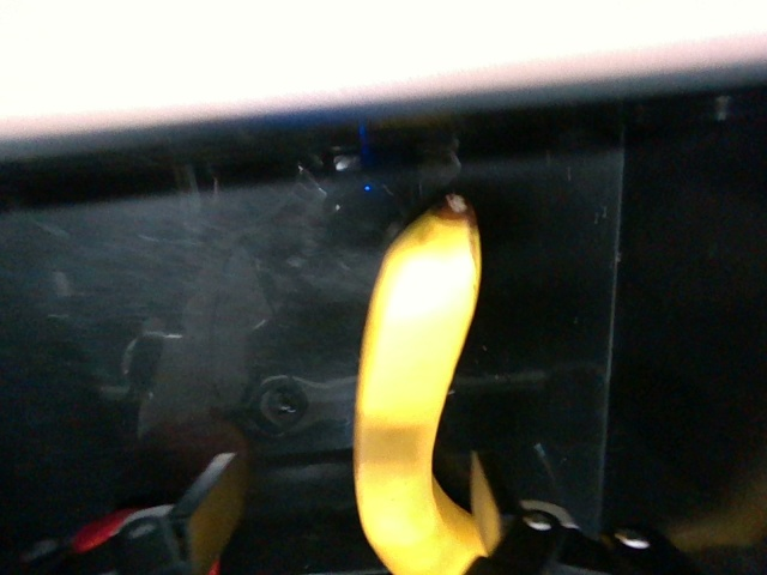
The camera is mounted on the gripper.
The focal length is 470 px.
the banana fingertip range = 0.05 meters
